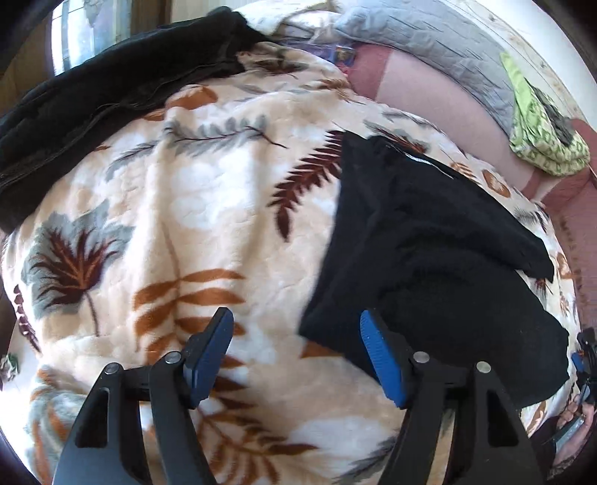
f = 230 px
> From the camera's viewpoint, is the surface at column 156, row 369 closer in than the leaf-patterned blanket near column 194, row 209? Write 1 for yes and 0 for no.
1
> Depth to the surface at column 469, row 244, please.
About 22.7 centimetres from the camera.
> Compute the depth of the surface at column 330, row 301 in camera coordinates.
Estimated at 14.4 centimetres.
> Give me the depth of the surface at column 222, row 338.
9.3 centimetres, roughly.
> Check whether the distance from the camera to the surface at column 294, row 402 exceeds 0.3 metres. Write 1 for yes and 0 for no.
0
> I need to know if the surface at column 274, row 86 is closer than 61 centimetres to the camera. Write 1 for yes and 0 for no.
1
